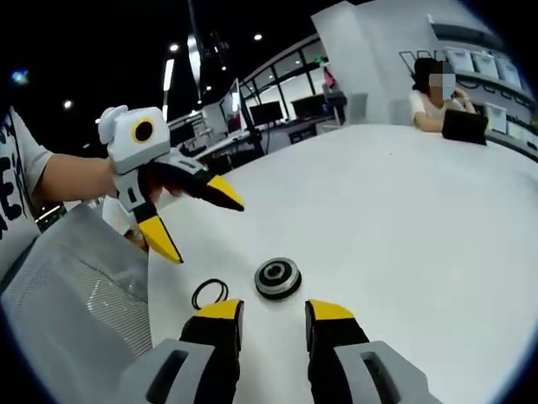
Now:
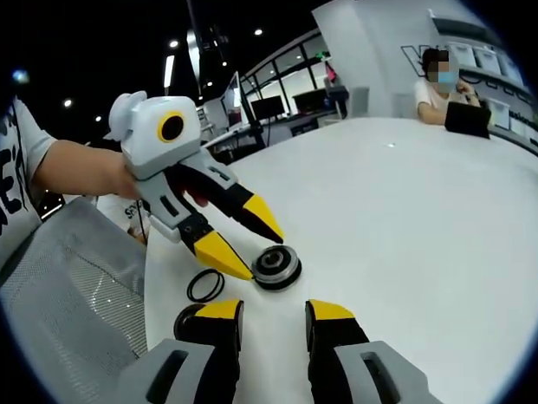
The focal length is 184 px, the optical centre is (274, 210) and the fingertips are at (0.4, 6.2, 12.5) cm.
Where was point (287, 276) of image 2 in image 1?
[288, 288]
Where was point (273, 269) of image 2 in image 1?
[275, 280]
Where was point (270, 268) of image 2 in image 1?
[272, 279]
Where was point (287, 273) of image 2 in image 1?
[288, 284]
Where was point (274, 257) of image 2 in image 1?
[275, 269]
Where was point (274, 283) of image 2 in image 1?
[275, 293]
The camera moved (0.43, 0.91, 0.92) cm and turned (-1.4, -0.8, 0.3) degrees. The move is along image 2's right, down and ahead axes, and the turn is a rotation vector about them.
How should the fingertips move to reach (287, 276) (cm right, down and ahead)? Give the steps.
Match in image 1: (288, 288)
Lens distortion: small
Corrected for the turn = (288, 288) rotated by (1.4, 0.8, -0.3) degrees = (291, 283)
Disparity in y = 283 − 276 = 7 px, too small to triangulate
Estimated depth ≈ 14.1 cm
Right of the camera ≈ 1.0 cm
Down from the camera ≈ 5.4 cm
Offset = (right, down, depth) − fingertips = (1.0, 5.4, 14.1) − (0.4, 6.2, 12.5) = (0.6, -0.8, 1.6) cm
Would closing now pinch that exact spot? no
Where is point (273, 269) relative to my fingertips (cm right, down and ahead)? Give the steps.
Match in image 1: (275, 280)
Lens distortion: small
Corrected for the turn = (275, 280) rotated by (1.4, 0.8, -0.3) degrees = (278, 275)
Disparity in y = 275 − 269 = 6 px, too small to triangulate
Estimated depth ≈ 14.7 cm
Right of the camera ≈ -0.1 cm
Down from the camera ≈ 4.9 cm
Offset = (right, down, depth) − fingertips = (-0.1, 4.9, 14.7) − (0.4, 6.2, 12.5) = (-0.5, -1.3, 2.2) cm
Would closing now pinch that exact spot? no
